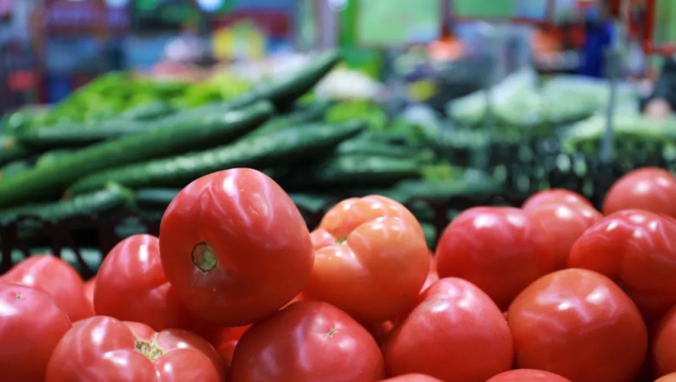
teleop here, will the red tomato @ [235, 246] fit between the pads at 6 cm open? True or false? False.
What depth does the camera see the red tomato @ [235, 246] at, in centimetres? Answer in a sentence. It's roughly 51.6 cm from the lens.
